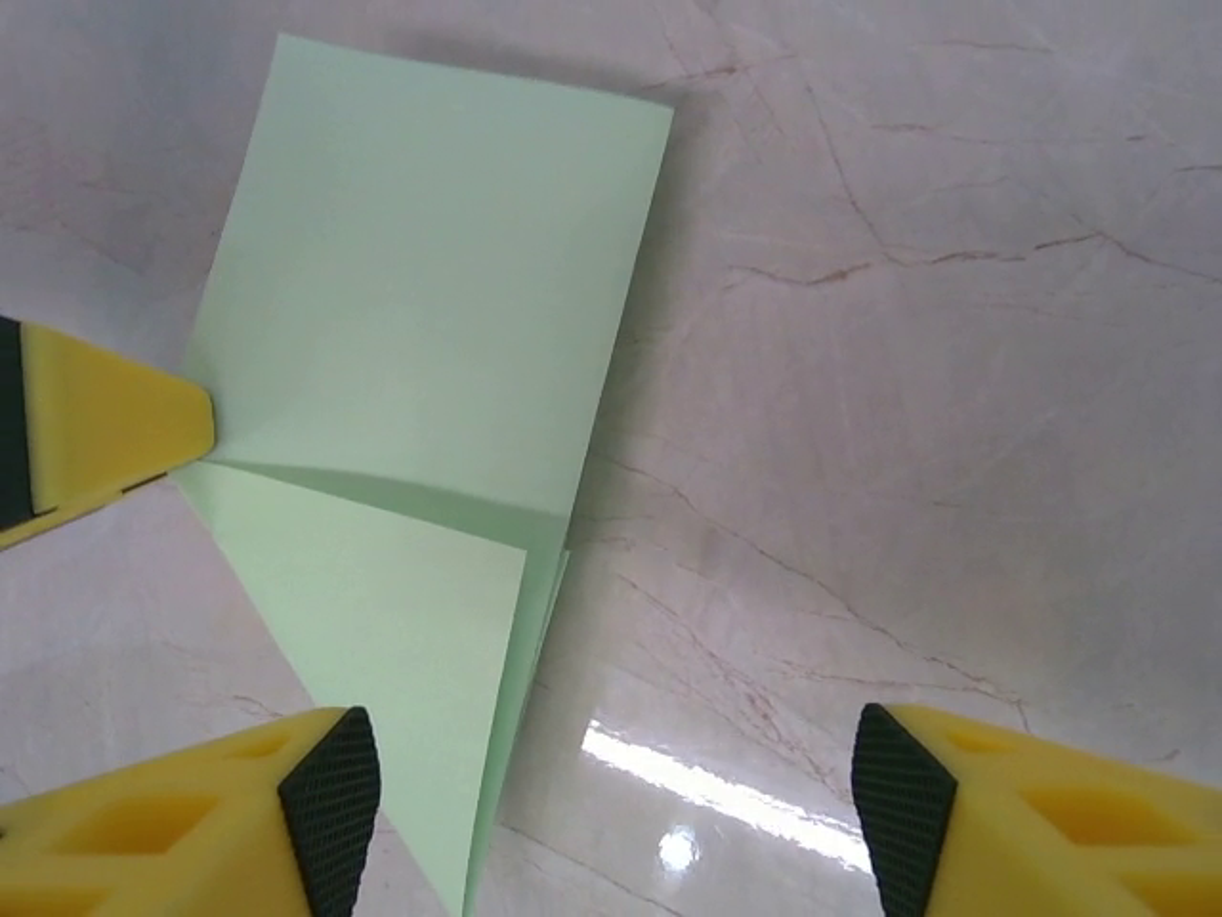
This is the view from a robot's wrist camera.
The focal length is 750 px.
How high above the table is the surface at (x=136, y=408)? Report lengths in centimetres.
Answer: 6.5 cm.
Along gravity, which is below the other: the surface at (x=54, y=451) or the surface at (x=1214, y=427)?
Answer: The surface at (x=1214, y=427).
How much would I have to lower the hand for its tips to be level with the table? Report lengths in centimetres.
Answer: 7.4 cm.
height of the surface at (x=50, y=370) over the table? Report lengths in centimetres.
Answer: 8.1 cm.
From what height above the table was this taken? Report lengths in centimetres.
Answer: 15.9 cm.
